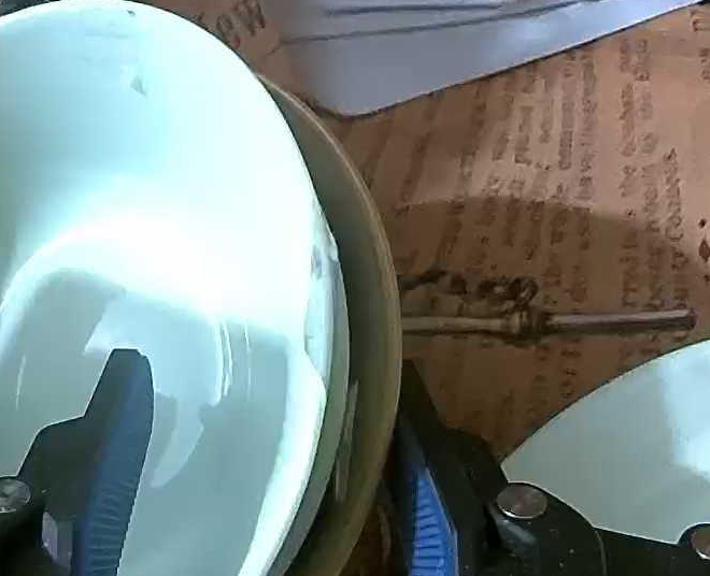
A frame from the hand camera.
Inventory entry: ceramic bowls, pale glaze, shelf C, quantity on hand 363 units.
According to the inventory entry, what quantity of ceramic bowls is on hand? The quantity on hand is 363 units.
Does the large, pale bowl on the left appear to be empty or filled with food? The visible part of the bowl appears to be empty of food.
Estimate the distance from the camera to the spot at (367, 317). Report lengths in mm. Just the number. 107
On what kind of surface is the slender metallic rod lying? A brown surface printed with text
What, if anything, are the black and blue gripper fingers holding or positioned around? The fingers are positioned on either side of the rims on the left, although it is not clear whether they are gripping them firmly.
